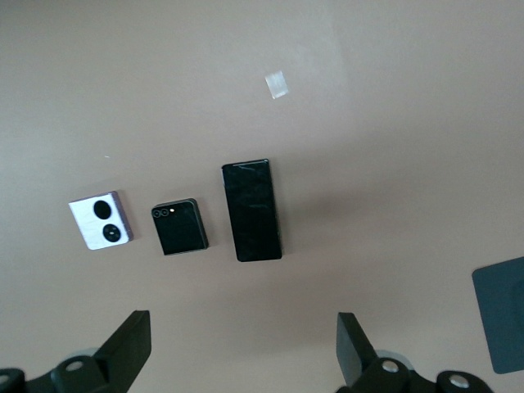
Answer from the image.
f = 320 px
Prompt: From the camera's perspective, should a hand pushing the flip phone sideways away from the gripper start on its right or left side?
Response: Right

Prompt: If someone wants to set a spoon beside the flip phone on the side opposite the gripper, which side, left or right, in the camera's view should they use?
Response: Left

